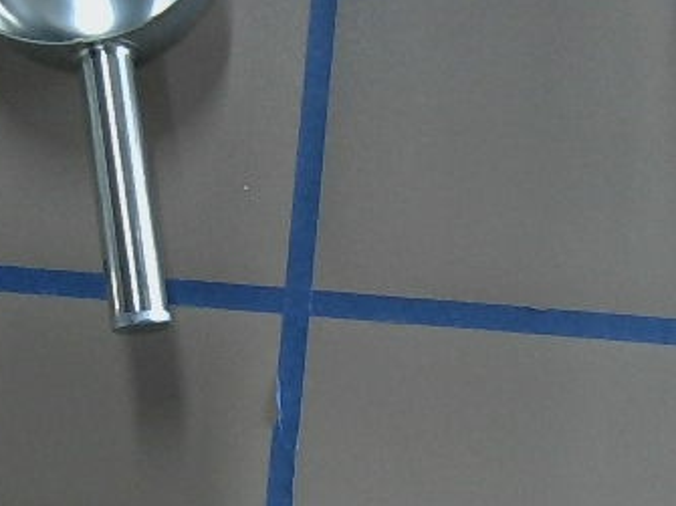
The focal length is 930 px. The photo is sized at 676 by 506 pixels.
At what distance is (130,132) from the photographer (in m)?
0.304

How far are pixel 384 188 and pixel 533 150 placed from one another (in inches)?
2.28

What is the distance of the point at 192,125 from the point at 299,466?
13.4cm

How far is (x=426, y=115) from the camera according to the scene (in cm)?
35.6

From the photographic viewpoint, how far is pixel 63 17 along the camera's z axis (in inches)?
13.10

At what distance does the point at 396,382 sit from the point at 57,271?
0.133m

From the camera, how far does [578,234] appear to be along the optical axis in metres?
0.351

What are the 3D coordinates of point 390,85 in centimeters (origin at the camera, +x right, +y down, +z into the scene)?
(2.0, -6.3, 35.8)

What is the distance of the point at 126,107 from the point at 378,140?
0.097 m

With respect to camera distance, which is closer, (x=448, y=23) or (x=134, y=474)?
(x=134, y=474)

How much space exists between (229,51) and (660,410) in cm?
21.0

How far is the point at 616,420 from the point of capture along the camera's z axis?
1.122 feet

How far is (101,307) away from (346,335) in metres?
0.092

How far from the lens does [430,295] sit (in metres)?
0.348

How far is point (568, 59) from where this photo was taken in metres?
0.359

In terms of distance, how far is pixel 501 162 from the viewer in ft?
1.162

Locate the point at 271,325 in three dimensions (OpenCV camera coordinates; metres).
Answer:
(-0.025, 0.027, 0.346)

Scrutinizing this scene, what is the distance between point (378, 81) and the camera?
35.8 centimetres

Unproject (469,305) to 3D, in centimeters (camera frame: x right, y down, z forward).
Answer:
(4.9, 2.0, 34.7)
